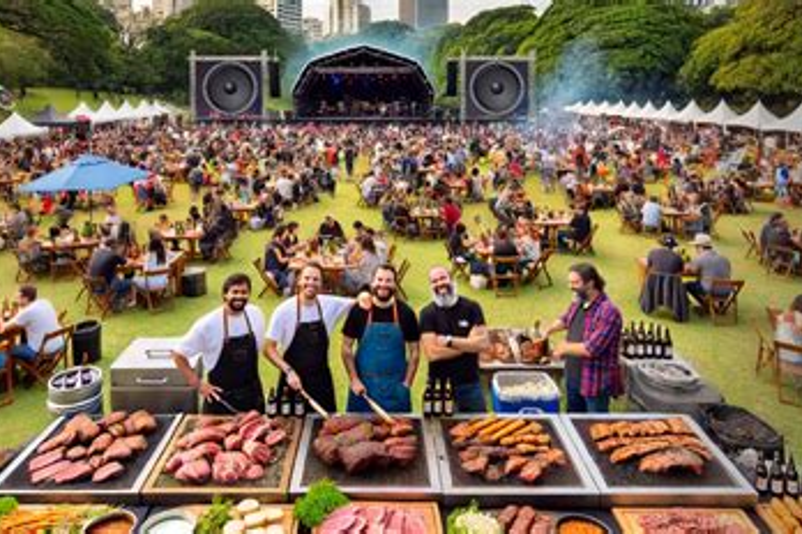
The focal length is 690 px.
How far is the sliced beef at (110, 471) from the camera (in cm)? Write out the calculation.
Edges: (91, 480), (123, 464)
True size ≈ 20.6 cm
Size in pixels = √((123 - 91)² + (480 - 464)²) = 36 px
Depth = focal length × true size / size in pixels = 690 × 20.6 / 36 = 394.8 cm
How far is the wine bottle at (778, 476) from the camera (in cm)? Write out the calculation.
Edges: (779, 451), (777, 495)
True size ≈ 26.2 cm
Size in pixels = √((779 - 777)² + (495 - 451)²) = 44 px
Depth = focal length × true size / size in pixels = 690 × 26.2 / 44 = 410.9 cm
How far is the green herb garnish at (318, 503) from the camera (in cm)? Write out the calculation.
Edges: (296, 518), (338, 487)
True size ≈ 27.5 cm
Size in pixels = √((338 - 296)² + (518 - 487)²) = 52 px
Depth = focal length × true size / size in pixels = 690 × 27.5 / 52 = 364.9 cm
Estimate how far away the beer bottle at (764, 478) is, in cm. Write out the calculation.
Edges: (762, 455), (762, 496)
True size ≈ 24.6 cm
Size in pixels = 496 - 455 = 41 px
Depth = focal length × true size / size in pixels = 690 × 24.6 / 41 = 414.0 cm
